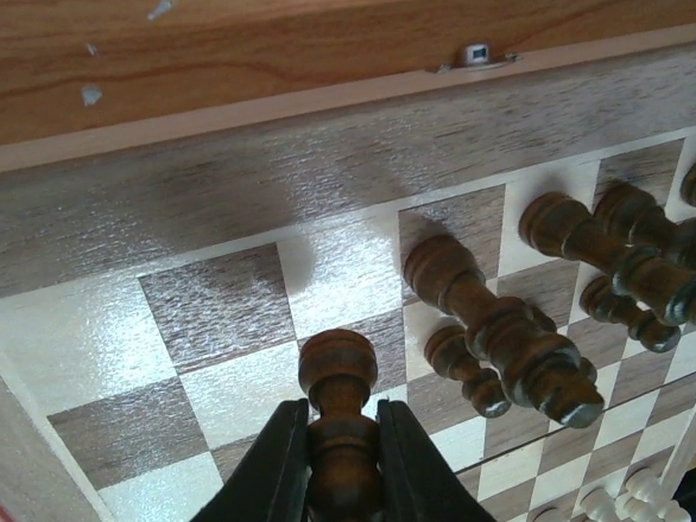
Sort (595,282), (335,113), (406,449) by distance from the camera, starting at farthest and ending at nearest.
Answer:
1. (595,282)
2. (335,113)
3. (406,449)

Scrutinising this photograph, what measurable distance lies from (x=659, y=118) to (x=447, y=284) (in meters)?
0.079

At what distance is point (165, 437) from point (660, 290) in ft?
0.401

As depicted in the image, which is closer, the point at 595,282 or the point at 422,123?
the point at 422,123

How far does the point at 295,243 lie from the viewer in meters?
0.107

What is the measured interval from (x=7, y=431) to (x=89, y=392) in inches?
0.78

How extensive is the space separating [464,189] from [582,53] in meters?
0.049

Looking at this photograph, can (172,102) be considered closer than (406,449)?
No

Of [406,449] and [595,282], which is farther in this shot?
[595,282]

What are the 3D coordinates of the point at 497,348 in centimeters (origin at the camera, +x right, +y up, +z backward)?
(3.0, -1.8, -9.5)

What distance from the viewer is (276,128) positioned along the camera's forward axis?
0.308 feet

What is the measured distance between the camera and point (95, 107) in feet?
0.333

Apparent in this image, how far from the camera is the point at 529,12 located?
0.126 meters

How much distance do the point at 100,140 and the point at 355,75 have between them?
62 millimetres

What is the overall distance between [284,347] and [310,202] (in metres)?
0.040

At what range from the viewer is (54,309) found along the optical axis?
0.311ft

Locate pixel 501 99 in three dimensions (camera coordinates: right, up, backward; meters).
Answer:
(0.036, 0.038, -0.108)

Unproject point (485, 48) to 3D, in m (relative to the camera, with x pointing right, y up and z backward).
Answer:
(0.036, 0.055, -0.120)

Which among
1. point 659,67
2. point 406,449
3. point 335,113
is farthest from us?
point 659,67

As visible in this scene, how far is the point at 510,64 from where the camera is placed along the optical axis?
0.117m

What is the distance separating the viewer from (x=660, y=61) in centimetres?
11.8

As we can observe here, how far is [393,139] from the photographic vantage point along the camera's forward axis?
10.3 cm

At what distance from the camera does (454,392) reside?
0.154 m
